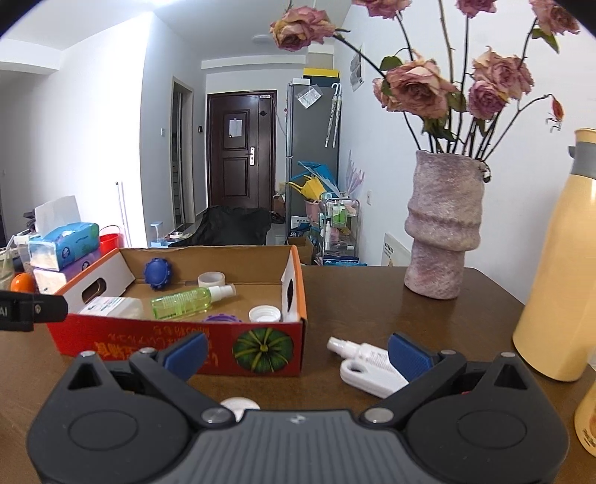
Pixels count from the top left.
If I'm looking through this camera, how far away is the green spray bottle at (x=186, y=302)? 360 mm.
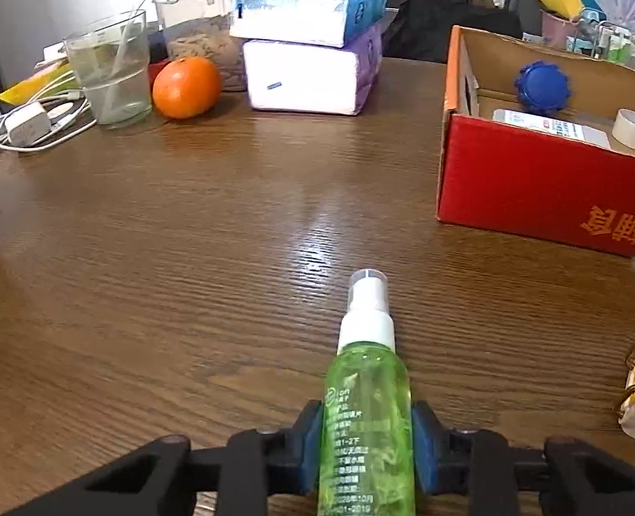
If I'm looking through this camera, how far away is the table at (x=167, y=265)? 241 mm.
